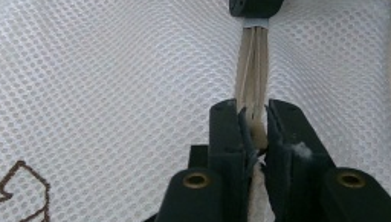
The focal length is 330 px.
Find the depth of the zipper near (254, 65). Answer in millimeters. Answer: 162
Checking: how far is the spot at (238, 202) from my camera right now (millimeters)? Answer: 77
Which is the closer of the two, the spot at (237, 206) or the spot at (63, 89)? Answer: spot at (237, 206)
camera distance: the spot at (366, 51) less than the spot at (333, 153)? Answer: No
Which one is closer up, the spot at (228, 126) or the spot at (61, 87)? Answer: spot at (228, 126)
